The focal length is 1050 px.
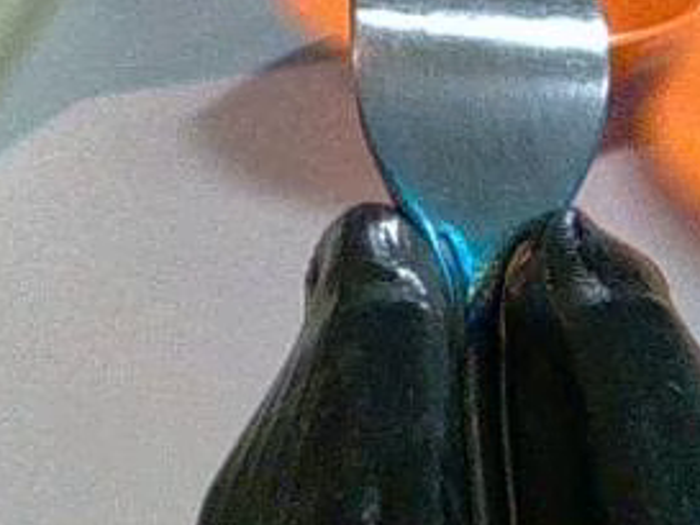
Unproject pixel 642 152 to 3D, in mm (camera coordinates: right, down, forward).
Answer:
(110, -41, 387)

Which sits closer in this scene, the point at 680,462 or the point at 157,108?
the point at 680,462

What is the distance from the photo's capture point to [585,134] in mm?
109

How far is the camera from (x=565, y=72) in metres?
0.11

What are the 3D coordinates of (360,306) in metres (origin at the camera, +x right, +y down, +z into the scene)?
(0.001, 0.003, 0.078)

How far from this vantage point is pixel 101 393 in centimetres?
32.5

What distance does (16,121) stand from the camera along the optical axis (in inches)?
19.83

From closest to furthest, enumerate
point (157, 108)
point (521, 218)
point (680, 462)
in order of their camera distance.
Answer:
point (680, 462) → point (521, 218) → point (157, 108)

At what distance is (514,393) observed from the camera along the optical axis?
7.8 centimetres

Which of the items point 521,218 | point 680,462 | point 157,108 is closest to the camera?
point 680,462

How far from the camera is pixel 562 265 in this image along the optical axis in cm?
8.7

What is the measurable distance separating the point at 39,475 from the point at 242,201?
5.69 inches

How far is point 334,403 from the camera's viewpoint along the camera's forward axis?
68 millimetres

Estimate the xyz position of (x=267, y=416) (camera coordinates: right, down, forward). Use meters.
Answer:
(-0.005, 0.010, 0.073)

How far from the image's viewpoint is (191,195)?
419mm

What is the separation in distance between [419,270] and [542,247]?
1.2 centimetres

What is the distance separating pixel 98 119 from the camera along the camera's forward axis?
1.618ft

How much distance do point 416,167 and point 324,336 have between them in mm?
34

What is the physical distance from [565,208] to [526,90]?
1.4 centimetres

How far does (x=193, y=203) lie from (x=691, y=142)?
0.19 metres

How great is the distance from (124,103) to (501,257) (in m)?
0.43

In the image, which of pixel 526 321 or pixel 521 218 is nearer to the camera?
pixel 526 321
